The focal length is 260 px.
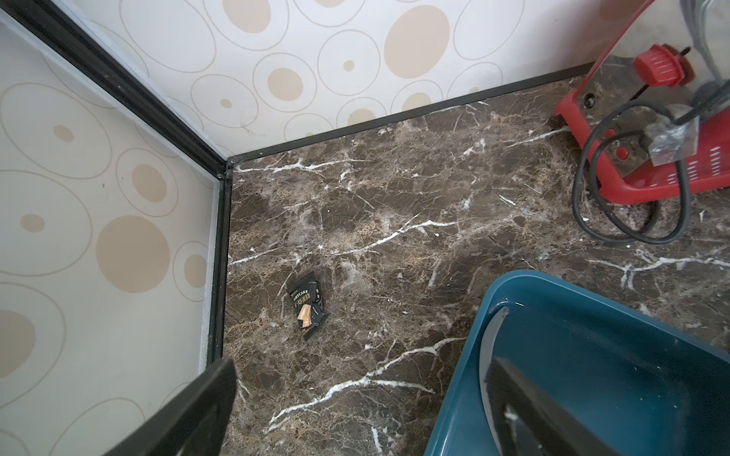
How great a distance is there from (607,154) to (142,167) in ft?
2.237

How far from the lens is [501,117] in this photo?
444 millimetres

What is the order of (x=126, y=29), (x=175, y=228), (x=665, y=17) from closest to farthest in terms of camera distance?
(x=665, y=17), (x=126, y=29), (x=175, y=228)

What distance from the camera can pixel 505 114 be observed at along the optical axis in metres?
0.445

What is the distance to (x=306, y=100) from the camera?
0.466m

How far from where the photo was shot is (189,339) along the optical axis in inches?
16.84

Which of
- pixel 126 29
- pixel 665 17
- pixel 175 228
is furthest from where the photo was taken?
pixel 175 228

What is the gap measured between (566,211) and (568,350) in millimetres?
180

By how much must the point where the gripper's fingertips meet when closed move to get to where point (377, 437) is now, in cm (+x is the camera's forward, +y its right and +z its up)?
(22.6, 2.0, -19.8)

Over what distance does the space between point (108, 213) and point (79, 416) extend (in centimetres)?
22.1

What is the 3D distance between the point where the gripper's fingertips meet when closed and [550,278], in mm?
282

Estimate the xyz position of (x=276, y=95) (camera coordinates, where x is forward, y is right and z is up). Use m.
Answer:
(0.447, -0.150, 0.217)

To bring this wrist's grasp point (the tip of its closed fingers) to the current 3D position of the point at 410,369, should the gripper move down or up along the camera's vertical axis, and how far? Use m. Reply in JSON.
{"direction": "down", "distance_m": 0.127}

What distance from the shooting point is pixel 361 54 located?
410 mm

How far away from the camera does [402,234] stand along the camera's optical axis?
407mm

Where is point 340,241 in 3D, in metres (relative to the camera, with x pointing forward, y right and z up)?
(0.421, -0.036, -0.021)

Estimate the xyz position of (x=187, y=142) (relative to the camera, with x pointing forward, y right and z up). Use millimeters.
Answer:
(463, -316, 145)

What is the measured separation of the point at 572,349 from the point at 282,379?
38.2 cm

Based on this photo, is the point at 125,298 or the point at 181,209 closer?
the point at 125,298

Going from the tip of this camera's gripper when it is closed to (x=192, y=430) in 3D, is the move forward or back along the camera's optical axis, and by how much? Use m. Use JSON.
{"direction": "back", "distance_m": 0.024}

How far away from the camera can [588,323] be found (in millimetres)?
304

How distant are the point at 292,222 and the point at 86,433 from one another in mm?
331

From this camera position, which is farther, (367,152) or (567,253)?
(367,152)

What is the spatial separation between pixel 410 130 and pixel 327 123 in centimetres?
16.7

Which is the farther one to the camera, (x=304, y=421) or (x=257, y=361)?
(x=257, y=361)

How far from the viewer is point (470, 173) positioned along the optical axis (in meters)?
0.420

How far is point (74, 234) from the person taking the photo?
0.300 m
